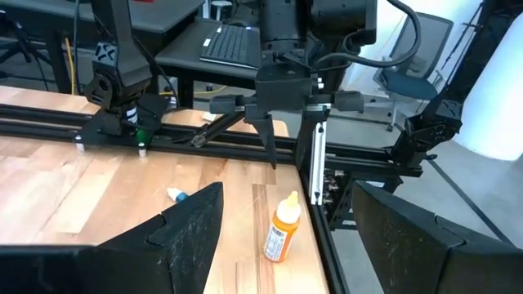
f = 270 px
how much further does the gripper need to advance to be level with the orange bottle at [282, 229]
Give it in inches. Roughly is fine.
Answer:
about 7 inches
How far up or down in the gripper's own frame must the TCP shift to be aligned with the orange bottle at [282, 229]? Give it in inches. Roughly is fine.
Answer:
down: 6 inches
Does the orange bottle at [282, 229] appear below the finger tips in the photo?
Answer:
yes
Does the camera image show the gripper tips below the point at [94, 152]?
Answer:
yes
